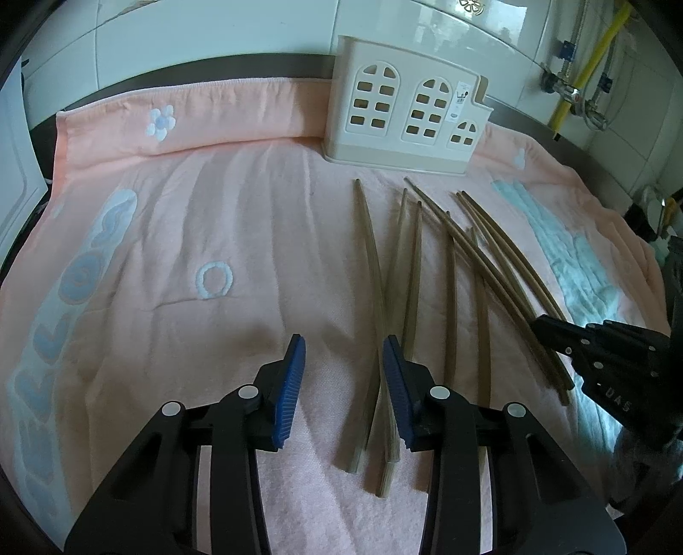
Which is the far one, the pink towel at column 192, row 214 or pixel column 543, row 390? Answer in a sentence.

The pink towel at column 192, row 214 is more distant.

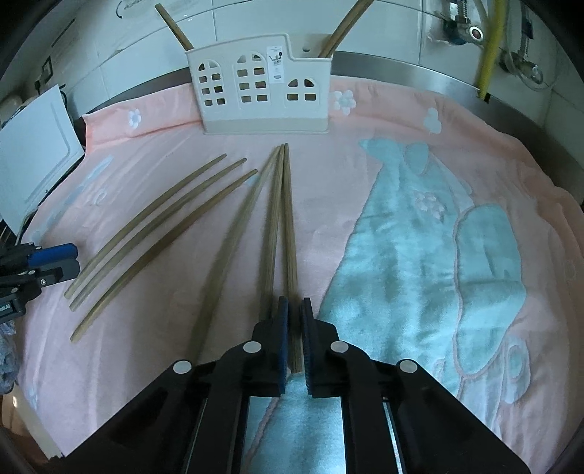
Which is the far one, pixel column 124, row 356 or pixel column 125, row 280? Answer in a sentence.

Pixel column 125, row 280 is more distant.

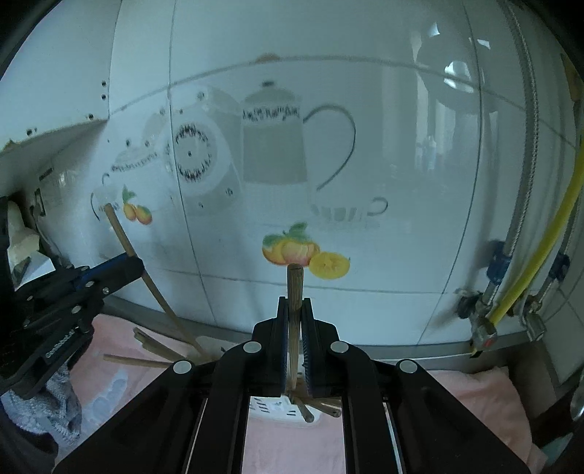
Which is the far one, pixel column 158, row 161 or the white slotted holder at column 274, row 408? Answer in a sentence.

The white slotted holder at column 274, row 408 is more distant.

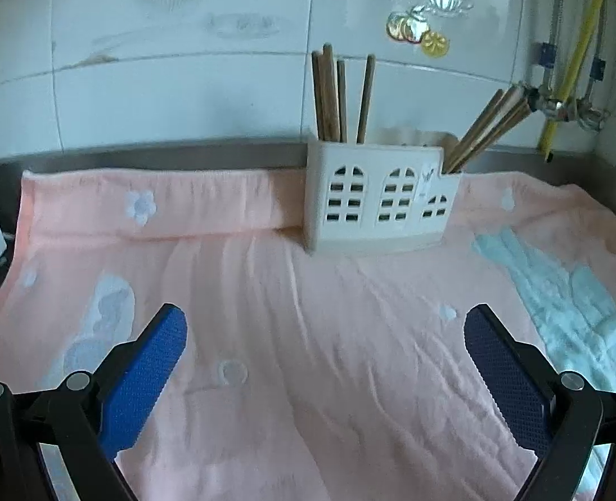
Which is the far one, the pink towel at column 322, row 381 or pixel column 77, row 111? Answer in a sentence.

Pixel column 77, row 111 is more distant.

